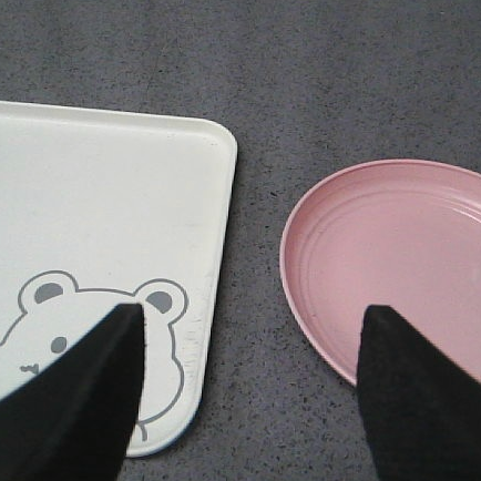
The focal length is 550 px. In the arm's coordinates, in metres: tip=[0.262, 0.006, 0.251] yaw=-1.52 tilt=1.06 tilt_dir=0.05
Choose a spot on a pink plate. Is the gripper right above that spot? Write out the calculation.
Pink plate: pixel (444, 270)
Where the gripper would land: below the image
Offset right in the image ≈ 0.133 m
Offset up in the image ≈ 0.149 m
Image right, in the arm's axes = (cos(yaw), sin(yaw)) = (cos(-1.52), sin(-1.52)) = (0.051, -0.999)
Image up, in the arm's axes = (-sin(yaw), cos(yaw)) = (0.999, 0.051)
Move = offset right × image right + offset up × image up = 0.133 × (0.051, -0.999) + 0.149 × (0.999, 0.051) = (0.156, -0.125) m
Goal = tip + move = (0.262, 0.006) + (0.156, -0.125) = (0.418, -0.119) m
Distance to move = √(0.156² + (-0.125)²) = 0.200 m
Lined up (within 0.02 m)? 0.200 ≥ 0.02, so no
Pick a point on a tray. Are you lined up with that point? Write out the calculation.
Tray: pixel (69, 192)
Where the gripper would land: below the image
Offset right in the image ≈ -0.130 m
Offset up in the image ≈ 0.213 m
Image right, in the arm's axes = (cos(yaw), sin(yaw)) = (cos(-1.52), sin(-1.52)) = (0.051, -0.999)
Image up, in the arm's axes = (-sin(yaw), cos(yaw)) = (0.999, 0.051)
Move = offset right × image right + offset up × image up = -0.130 × (0.051, -0.999) + 0.213 × (0.999, 0.051) = (0.206, 0.141) m
Goal = tip + move = (0.262, 0.006) + (0.206, 0.141) = (0.468, 0.147) m
Distance to move = √(0.206² + 0.141²) = 0.250 m
Lined up (within 0.02 m)? 0.250 ≥ 0.02, so no
